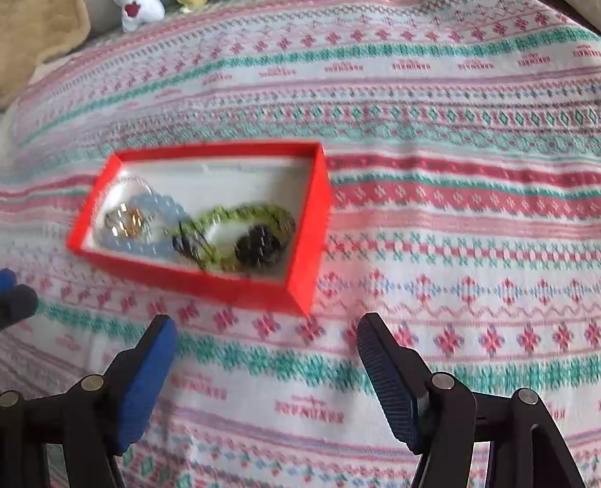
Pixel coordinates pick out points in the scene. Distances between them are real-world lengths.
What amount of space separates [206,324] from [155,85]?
0.327 m

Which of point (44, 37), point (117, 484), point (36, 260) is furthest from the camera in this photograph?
point (44, 37)

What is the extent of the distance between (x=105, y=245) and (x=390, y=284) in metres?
0.197

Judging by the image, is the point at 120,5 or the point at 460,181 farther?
the point at 120,5

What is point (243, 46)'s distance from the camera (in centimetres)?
32.1

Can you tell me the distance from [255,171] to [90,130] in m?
0.279

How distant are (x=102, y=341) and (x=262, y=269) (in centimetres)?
15.3

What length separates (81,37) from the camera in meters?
0.509

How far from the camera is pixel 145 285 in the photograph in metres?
0.224

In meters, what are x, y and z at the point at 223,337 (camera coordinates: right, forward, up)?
(-0.048, 0.192, -0.060)

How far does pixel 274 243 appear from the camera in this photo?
6.73 inches

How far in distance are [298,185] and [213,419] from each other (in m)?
0.153

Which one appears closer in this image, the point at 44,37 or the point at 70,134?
the point at 70,134

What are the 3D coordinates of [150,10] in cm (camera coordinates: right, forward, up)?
(-28.9, 45.5, 47.3)

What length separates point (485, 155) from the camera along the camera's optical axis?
217mm

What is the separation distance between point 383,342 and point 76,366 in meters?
0.241

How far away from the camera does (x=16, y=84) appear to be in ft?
1.767

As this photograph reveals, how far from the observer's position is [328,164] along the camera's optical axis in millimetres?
236

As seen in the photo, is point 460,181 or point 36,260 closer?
point 460,181

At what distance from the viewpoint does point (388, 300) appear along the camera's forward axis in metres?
0.182

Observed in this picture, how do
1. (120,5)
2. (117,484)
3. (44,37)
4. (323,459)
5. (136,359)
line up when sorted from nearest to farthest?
1. (117,484)
2. (136,359)
3. (323,459)
4. (120,5)
5. (44,37)

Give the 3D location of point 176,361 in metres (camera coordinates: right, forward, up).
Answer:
(-0.080, 0.188, -0.079)

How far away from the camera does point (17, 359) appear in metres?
0.201
